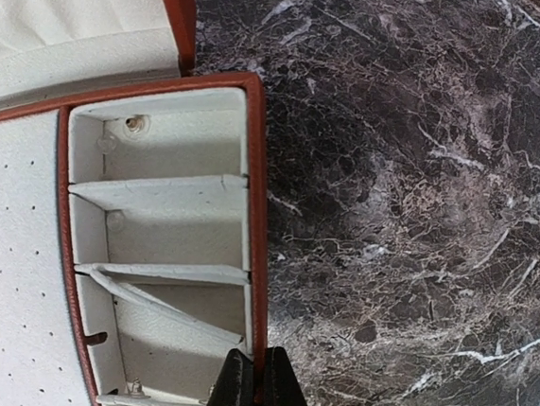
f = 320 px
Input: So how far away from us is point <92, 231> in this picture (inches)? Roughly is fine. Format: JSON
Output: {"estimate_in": 4}
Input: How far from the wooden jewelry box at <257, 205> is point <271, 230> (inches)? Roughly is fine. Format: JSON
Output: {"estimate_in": 4}
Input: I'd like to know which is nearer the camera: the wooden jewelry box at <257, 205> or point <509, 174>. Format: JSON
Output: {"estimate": "wooden jewelry box at <257, 205>"}
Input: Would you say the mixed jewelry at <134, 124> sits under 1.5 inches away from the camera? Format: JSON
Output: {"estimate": false}
